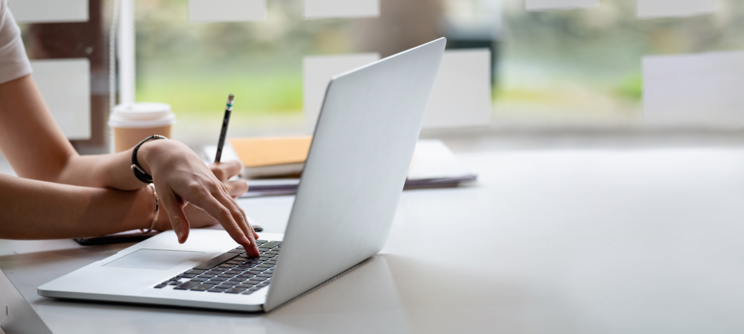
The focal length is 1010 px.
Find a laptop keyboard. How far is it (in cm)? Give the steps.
Location: (231, 272)
Opposite edges: (155, 288), (275, 259)
Size in pixels = √((275 − 155)² + (288 − 259)²) = 123 px
Real size ≈ 11.2 cm
Depth = focal length × real size / size in pixels = 1010 × 11.2 / 123 = 92.0 cm
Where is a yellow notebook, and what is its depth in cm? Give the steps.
Location: (272, 155)
Opposite edges: (238, 156), (306, 154)
Size in pixels = √((306 − 238)² + (156 − 154)²) = 68 px
Real size ≈ 9.8 cm
Depth = focal length × real size / size in pixels = 1010 × 9.8 / 68 = 145.6 cm
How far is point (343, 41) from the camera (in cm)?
173.5
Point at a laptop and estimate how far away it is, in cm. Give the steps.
Location: (317, 210)
Opposite edges: (50, 297), (446, 41)
Size in pixels = √((446 − 50)² + (297 − 41)²) = 472 px
Real size ≈ 41.9 cm
Depth = focal length × real size / size in pixels = 1010 × 41.9 / 472 = 89.7 cm
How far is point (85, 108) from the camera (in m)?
1.696
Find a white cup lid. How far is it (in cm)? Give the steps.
Location: (141, 115)
Opposite edges: (109, 117), (175, 114)
Size in pixels = √((175 − 109)² + (117 − 114)²) = 66 px
Real size ≈ 9.1 cm
Depth = focal length × real size / size in pixels = 1010 × 9.1 / 66 = 139.3 cm
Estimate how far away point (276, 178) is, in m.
1.407
